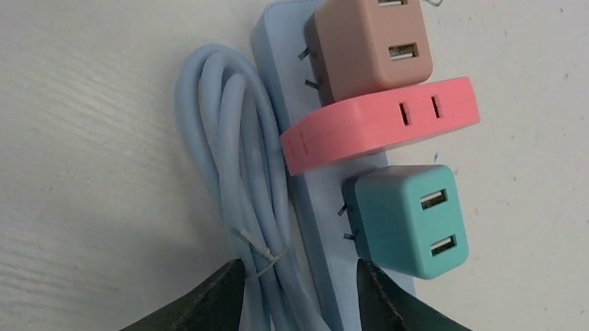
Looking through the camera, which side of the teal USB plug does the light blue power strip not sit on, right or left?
Right.
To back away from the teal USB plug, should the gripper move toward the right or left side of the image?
Left.
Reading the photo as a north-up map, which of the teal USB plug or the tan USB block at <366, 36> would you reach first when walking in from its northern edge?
The tan USB block.
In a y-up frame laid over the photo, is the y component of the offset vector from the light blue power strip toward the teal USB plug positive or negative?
Negative.
